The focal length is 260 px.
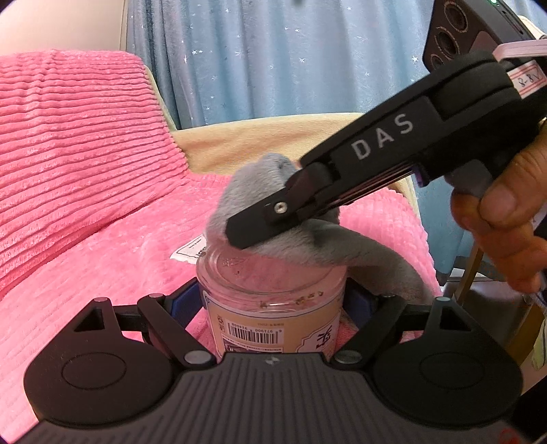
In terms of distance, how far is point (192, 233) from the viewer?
0.356 metres

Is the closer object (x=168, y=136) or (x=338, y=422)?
(x=338, y=422)

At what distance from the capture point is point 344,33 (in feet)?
1.782

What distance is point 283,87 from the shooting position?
2.218 ft

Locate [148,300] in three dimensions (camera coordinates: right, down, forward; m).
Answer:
(-0.049, 0.031, 0.087)

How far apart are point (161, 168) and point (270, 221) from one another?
578 millimetres

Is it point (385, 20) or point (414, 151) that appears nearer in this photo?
point (414, 151)

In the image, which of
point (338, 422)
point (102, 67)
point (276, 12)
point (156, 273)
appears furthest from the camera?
point (276, 12)

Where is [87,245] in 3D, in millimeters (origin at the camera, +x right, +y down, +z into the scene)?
(-315, 39, 340)

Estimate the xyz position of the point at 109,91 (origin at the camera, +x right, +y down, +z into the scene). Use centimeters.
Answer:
(-38.6, -30.6, 44.3)

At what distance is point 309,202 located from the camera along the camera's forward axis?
0.092 m

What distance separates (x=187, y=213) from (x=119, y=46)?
82.0 centimetres

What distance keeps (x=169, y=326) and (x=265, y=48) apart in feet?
2.529

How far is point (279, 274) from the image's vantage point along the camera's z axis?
4.06 inches

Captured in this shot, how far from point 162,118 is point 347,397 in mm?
734

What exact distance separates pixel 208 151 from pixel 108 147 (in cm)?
27.6

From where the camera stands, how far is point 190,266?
0.275 m

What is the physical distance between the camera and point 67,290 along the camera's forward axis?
22.8cm

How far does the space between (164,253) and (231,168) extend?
15.48 inches

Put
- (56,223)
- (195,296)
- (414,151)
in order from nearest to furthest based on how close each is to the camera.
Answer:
(414,151) → (195,296) → (56,223)

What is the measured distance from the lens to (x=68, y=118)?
1.103 feet

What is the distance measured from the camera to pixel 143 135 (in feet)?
1.770

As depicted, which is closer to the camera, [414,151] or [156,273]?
[414,151]
